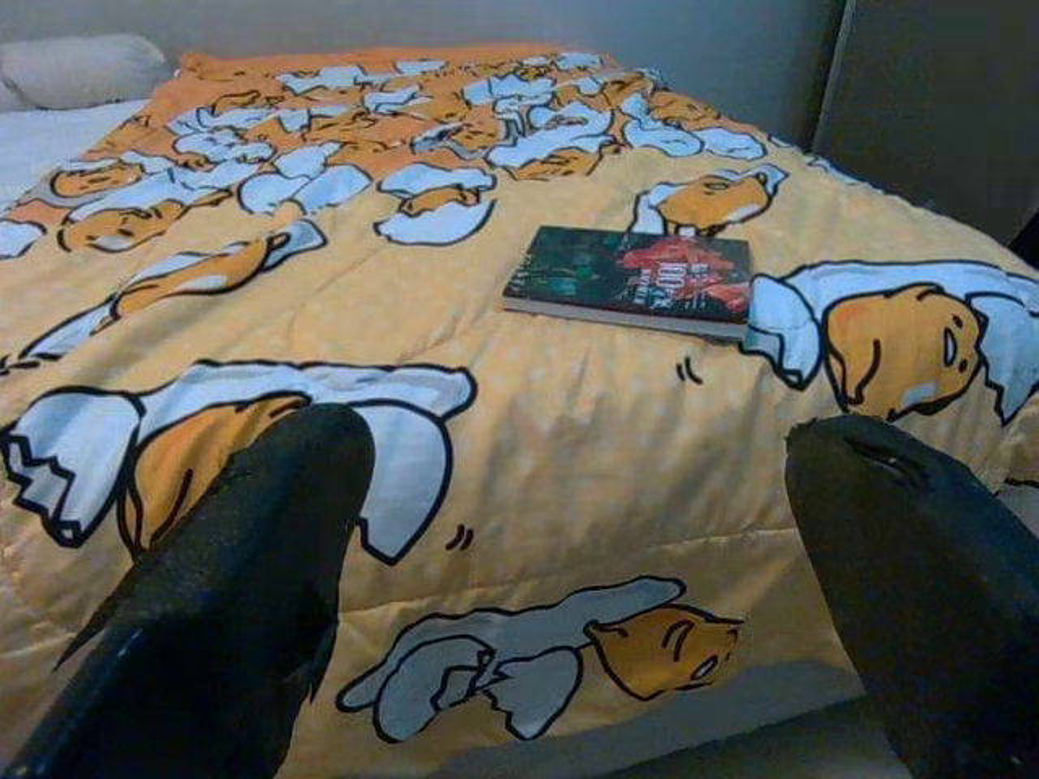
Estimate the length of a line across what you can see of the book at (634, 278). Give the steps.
Physical size ~ 19.7 cm
Edges: (521, 266), (749, 291)
Size in pixels = sqrt((749 - 521)**2 + (291 - 266)**2) = 229 px
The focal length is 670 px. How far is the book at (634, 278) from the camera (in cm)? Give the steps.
Distance = focal length * physical size / size in pixels = 670 * 19.7 / 229 = 57.6 cm
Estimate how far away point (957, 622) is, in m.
0.065
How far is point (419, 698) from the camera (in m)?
0.533
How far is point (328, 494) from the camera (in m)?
0.083
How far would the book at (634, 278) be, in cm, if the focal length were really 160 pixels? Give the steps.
Distance = focal length * physical size / size in pixels = 160 * 19.7 / 229 = 13.8 cm
